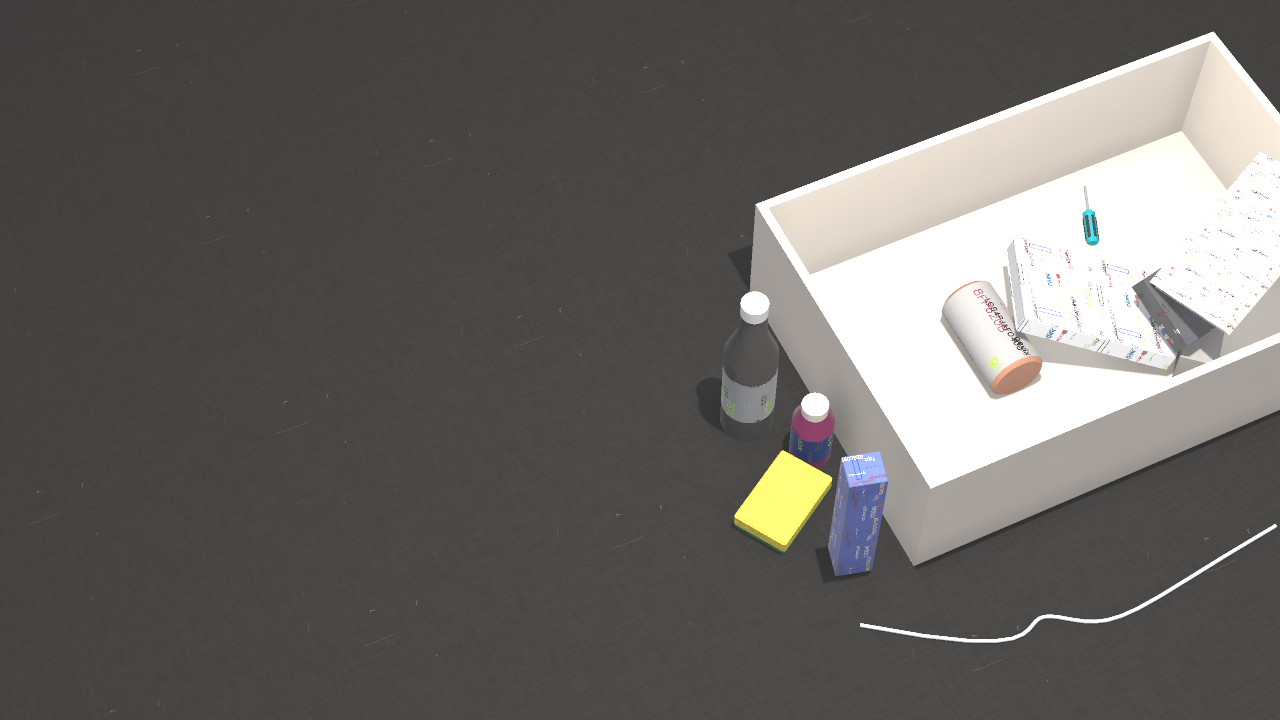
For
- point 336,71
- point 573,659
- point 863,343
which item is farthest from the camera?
point 336,71

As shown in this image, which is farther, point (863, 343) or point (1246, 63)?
point (1246, 63)

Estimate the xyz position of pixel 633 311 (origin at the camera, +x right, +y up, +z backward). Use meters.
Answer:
(-0.008, 0.057, -2.545)

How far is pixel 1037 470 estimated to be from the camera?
90.66 inches

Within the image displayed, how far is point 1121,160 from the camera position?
104.76 inches

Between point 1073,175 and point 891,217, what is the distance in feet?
0.856

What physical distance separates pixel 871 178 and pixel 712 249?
23.2cm

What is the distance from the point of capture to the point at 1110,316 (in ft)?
8.081

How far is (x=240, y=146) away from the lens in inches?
105.55

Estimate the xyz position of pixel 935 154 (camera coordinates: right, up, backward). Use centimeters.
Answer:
(33.7, 23.4, -247.9)

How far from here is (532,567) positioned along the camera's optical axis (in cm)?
236.2

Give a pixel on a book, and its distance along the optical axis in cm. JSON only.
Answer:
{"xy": [1083, 303], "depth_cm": 246.2}

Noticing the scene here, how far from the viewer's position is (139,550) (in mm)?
2375

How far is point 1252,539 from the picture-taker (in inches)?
93.45

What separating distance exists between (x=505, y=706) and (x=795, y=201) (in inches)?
25.30

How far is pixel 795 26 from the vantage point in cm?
278.5

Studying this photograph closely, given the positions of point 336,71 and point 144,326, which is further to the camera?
point 336,71

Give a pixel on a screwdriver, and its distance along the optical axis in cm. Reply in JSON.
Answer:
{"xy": [1090, 223], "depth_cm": 259.0}

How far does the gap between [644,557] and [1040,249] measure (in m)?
0.583
